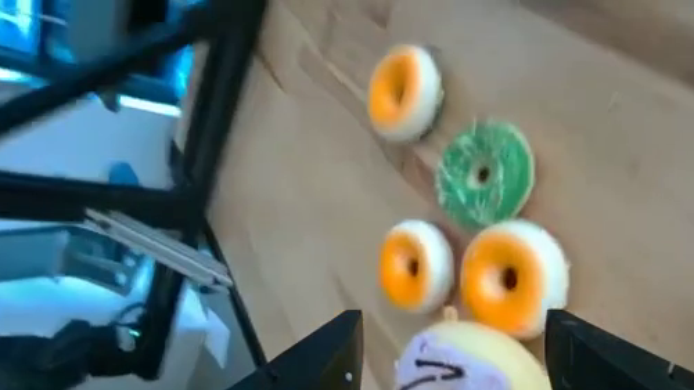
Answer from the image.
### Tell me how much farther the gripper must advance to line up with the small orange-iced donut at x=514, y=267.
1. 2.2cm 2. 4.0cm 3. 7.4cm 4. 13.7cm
3.

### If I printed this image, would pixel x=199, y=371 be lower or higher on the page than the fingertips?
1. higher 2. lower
2.

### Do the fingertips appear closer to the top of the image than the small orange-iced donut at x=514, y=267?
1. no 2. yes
1.

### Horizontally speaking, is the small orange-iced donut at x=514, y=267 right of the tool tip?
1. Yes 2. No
1.

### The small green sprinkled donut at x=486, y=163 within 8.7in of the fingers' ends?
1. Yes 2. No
1.

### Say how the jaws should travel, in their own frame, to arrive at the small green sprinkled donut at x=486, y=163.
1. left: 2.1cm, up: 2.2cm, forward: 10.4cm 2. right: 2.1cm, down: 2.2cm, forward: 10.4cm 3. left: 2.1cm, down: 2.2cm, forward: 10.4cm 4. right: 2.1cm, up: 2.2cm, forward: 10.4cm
4.

